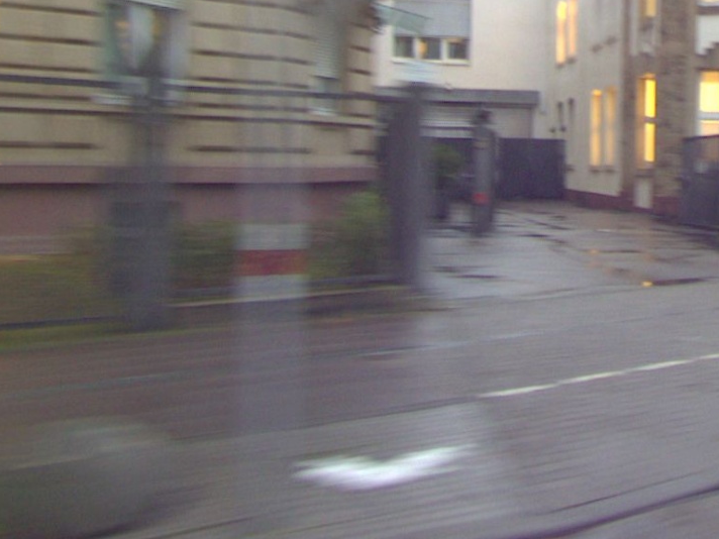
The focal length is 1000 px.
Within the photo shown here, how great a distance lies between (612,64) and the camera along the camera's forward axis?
27.8 metres

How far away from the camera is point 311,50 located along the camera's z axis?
1567 centimetres

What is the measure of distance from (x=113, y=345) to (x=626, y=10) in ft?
68.4

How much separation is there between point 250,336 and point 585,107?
24813 mm

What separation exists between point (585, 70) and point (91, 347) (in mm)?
25680

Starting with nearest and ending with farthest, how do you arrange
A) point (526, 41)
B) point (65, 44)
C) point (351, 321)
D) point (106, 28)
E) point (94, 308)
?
point (351, 321) < point (94, 308) < point (65, 44) < point (106, 28) < point (526, 41)

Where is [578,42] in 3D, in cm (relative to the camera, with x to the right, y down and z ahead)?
(724, -729, 3253)

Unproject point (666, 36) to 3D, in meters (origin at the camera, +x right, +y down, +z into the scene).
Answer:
(7.01, -5.12, 21.93)

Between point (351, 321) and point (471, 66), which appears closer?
point (351, 321)

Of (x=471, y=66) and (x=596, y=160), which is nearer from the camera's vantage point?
(x=596, y=160)

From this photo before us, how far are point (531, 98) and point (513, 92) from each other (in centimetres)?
73

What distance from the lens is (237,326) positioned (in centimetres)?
885

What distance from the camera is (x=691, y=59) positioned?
71.4 feet

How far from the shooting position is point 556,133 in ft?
120

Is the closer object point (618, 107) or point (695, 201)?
point (695, 201)

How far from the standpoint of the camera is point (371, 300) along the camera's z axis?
9.54 metres

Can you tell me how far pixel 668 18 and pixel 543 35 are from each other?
16075 mm

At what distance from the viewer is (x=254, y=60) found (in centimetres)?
1498

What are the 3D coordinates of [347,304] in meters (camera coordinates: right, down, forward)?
(-0.07, 0.30, 9.43)

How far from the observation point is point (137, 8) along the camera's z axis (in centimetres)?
1450

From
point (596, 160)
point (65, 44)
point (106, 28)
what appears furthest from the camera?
point (596, 160)

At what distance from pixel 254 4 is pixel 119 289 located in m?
7.37

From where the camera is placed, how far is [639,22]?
24726 millimetres
